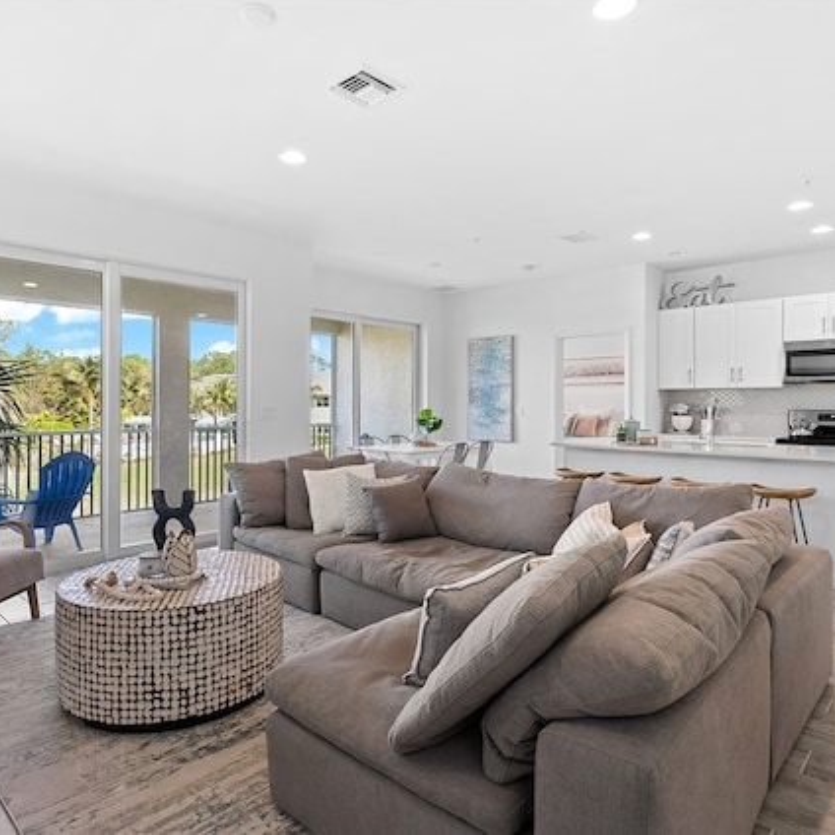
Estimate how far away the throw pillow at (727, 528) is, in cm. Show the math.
Endpoints: (676, 546), (790, 546)
True span ≈ 38.6 cm
Apparent span = 790 − 676 = 114 px
Focal length ≈ 630 px
Depth = focal length × true span ÷ apparent span = 630 × 38.6 ÷ 114 = 213.3 cm
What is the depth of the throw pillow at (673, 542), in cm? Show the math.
Endpoints: (691, 521), (645, 570)
True span ≈ 24.7 cm
Apparent span = √((691 − 645)² + (570 − 521)²) = 67 px
Depth = focal length × true span ÷ apparent span = 630 × 24.7 ÷ 67 = 232.3 cm
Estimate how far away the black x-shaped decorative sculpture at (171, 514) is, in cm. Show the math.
Endpoints: (159, 488), (159, 551)
True span ≈ 29.3 cm
Apparent span = 551 − 488 = 63 px
Depth = focal length × true span ÷ apparent span = 630 × 29.3 ÷ 63 = 293.0 cm
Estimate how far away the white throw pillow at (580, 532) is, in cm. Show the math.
Endpoints: (550, 554), (617, 528)
True span ≈ 32.3 cm
Apparent span = √((617 − 550)² + (554 − 528)²) = 72 px
Depth = focal length × true span ÷ apparent span = 630 × 32.3 ÷ 72 = 282.6 cm
